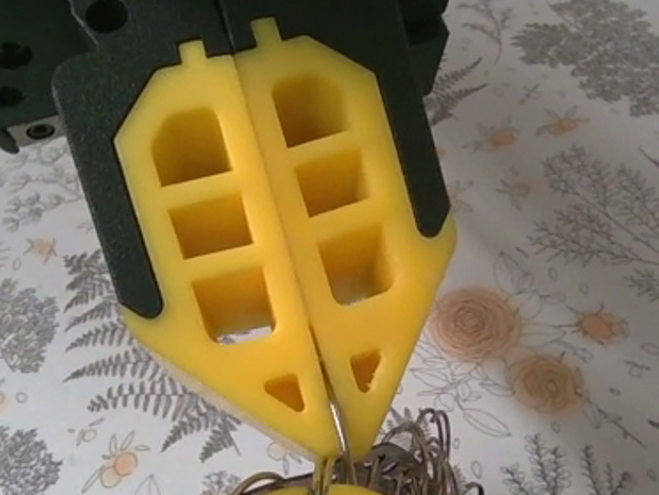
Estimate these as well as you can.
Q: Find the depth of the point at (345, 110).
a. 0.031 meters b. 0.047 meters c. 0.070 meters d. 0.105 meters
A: d
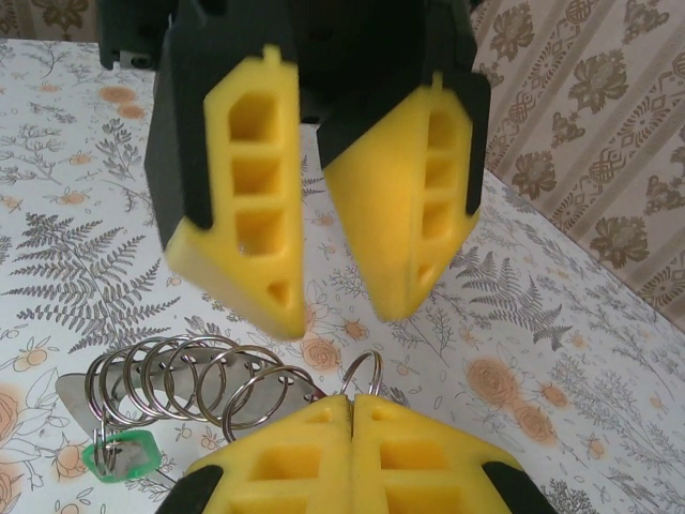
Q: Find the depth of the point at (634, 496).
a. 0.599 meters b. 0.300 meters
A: b
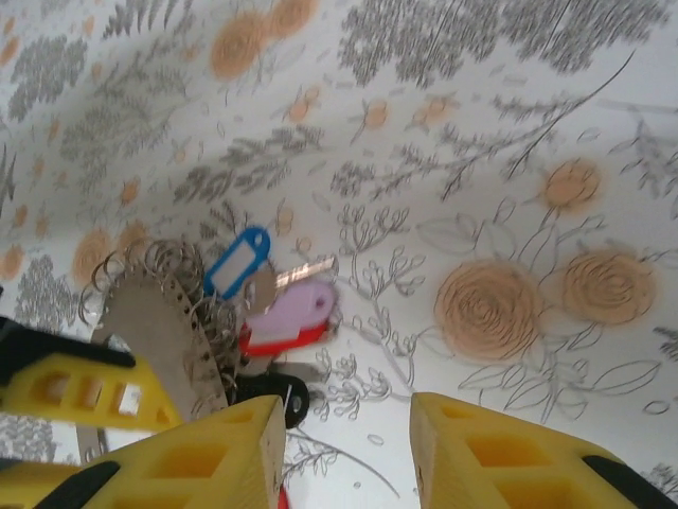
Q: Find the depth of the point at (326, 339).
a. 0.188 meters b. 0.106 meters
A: a
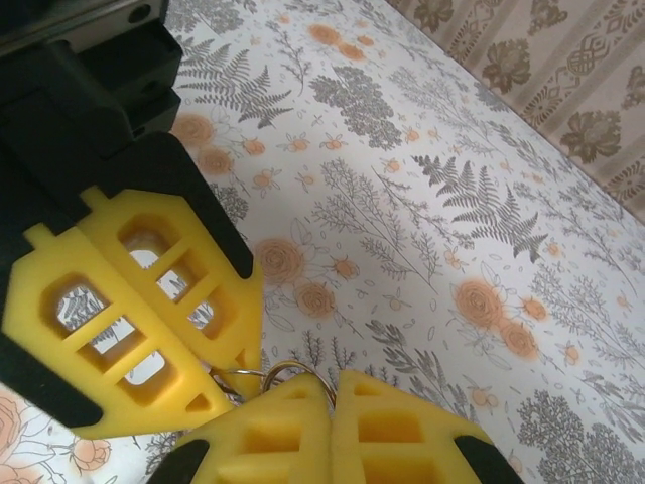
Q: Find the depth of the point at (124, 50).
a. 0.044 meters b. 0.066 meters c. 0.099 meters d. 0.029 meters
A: c
